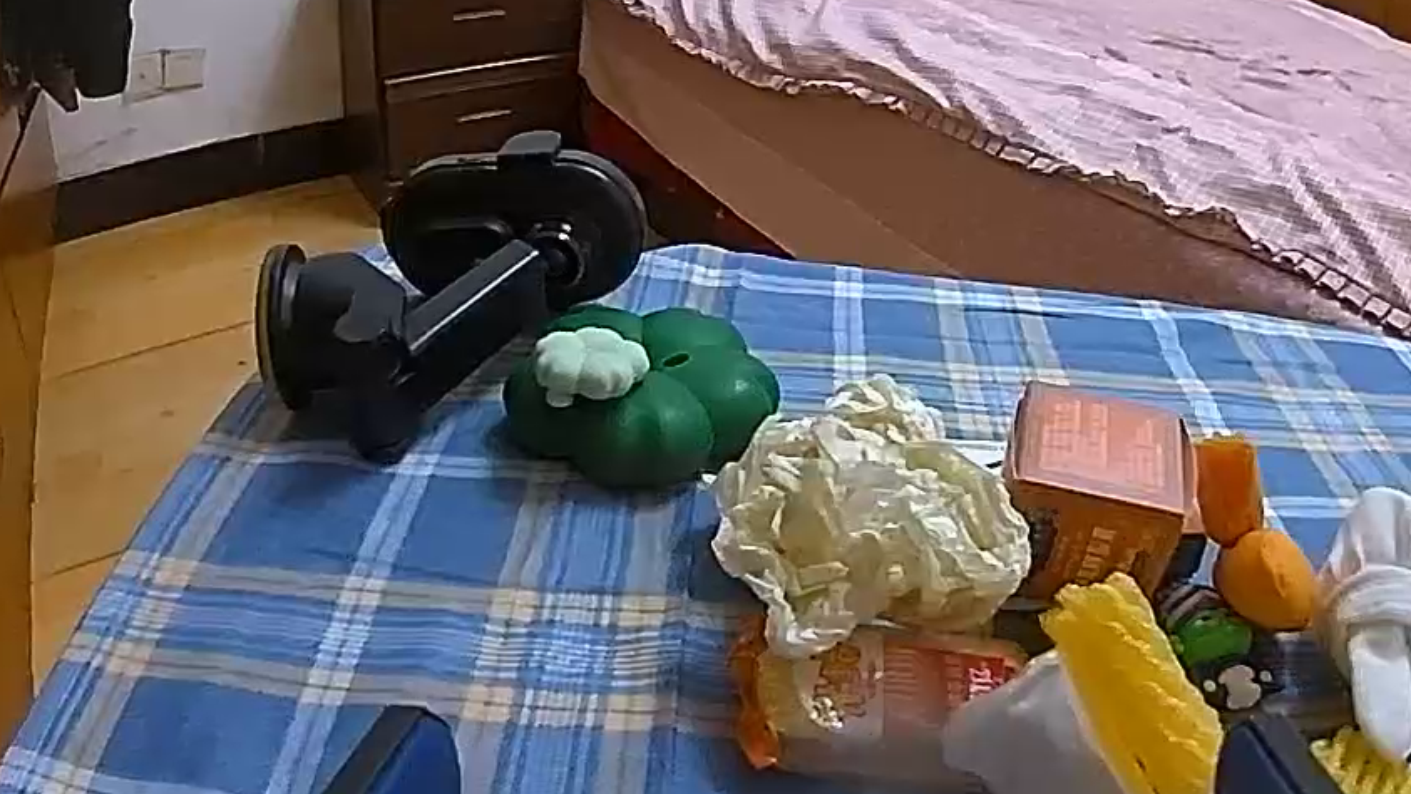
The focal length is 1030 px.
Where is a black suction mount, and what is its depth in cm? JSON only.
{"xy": [524, 232], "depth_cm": 40.0}
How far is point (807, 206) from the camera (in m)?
1.39
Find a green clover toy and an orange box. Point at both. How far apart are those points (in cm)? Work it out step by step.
Green clover toy: pixel (665, 397), depth ~ 33.8 cm
Orange box: pixel (1102, 481), depth ~ 26.5 cm
Offset in the image plane ~ 12.9 cm
Depth offset = 33.8 - 26.5 = 7.3 cm
Total distance = sqrt(offset in the image plane**2 + depth offset**2) = sqrt(12.9**2 + 7.3**2) = 14.8 cm
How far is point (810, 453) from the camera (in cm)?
26.4
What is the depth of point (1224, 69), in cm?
139.7
